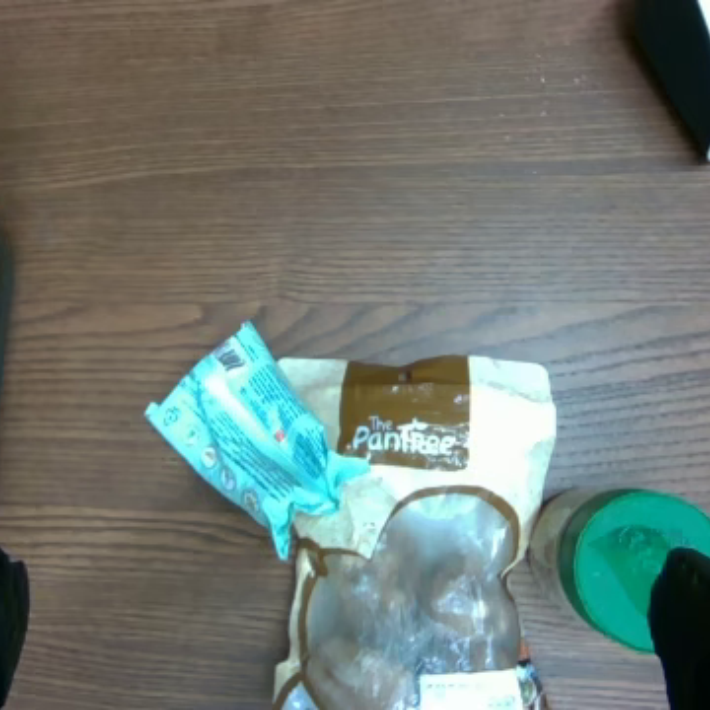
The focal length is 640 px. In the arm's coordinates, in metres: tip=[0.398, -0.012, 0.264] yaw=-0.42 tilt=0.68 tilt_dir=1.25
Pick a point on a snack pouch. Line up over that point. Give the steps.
Snack pouch: at (405, 622)
Going straight down, the gripper lands at: (354, 523)
Offset right in the image ≈ 0.024 m
Offset up in the image ≈ -0.046 m
Image right, in the arm's axes = (cos(yaw), sin(yaw)) = (cos(-0.42), sin(-0.42)) = (0.913, -0.408)
Image up, in the arm's axes = (-sin(yaw), cos(yaw)) = (0.408, 0.913)
Move = offset right * image right + offset up * image up = 0.024 * (0.913, -0.408) + (-0.046) * (0.408, 0.913) = (0.003, -0.052) m
Target = tip + move = (0.398, -0.012) + (0.003, -0.052) = (0.401, -0.064) m
Distance to move = sqrt(0.003^2 + (-0.052)^2) = 0.052 m
Lined up to begin with (within 0.02 m)? 0.052 >= 0.02, so no
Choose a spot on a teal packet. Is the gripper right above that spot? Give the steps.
Teal packet: at (233, 421)
Going straight down, the gripper lands at: (354, 523)
Offset right in the image ≈ -0.064 m
Offset up in the image ≈ 0.052 m
Image right, in the arm's axes = (cos(yaw), sin(yaw)) = (cos(-0.42), sin(-0.42)) = (0.913, -0.408)
Image up, in the arm's axes = (-sin(yaw), cos(yaw)) = (0.408, 0.913)
Move = offset right * image right + offset up * image up = -0.064 * (0.913, -0.408) + 0.052 * (0.408, 0.913) = (-0.037, 0.074) m
Target = tip + move = (0.398, -0.012) + (-0.037, 0.074) = (0.361, 0.062) m
Distance to move = sqrt((-0.037)^2 + 0.074^2) = 0.083 m
Lined up (within 0.02 m)? 0.083 >= 0.02, so no
